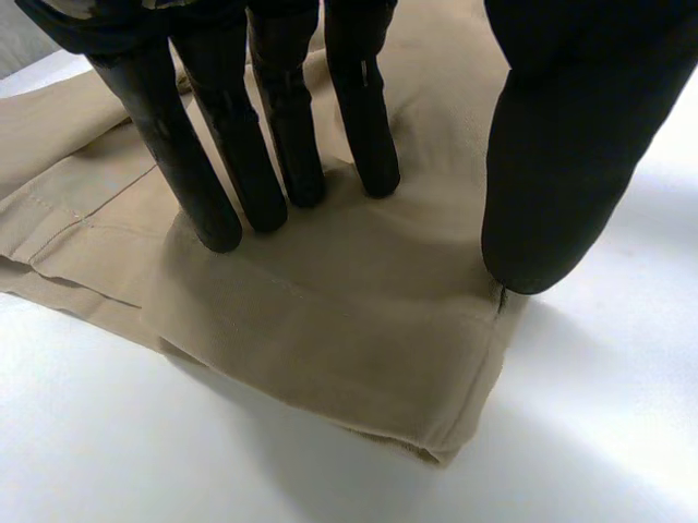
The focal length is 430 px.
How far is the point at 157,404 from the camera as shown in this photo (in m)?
0.22

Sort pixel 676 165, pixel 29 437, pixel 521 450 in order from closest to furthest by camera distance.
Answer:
pixel 521 450, pixel 29 437, pixel 676 165

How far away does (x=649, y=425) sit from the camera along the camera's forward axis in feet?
0.58

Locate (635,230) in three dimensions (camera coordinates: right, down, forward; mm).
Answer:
(159, -19, 238)

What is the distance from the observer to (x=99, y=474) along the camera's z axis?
198 millimetres

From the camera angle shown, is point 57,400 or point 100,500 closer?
point 100,500

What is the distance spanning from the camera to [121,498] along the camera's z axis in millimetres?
190

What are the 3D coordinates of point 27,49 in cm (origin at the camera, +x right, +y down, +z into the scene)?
(-47.3, -31.7, 62.3)

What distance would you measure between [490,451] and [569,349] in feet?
0.20

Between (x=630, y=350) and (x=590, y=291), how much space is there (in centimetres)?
3.3

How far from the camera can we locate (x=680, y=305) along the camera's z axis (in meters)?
0.21

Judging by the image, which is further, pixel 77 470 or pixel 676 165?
pixel 676 165

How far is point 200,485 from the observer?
188 millimetres

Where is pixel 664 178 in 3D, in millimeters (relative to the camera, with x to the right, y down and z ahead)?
(192, -53, 259)

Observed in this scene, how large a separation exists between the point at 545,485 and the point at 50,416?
0.781 feet

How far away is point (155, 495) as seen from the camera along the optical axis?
188 mm

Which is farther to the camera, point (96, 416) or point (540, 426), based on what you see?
point (96, 416)

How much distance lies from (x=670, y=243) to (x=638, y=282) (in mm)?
35

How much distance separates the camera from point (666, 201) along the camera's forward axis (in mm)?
248

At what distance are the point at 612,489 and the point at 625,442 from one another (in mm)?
20

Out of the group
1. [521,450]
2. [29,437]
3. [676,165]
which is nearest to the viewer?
[521,450]

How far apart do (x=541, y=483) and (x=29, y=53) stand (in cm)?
81.7

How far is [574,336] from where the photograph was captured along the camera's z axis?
7.93 inches
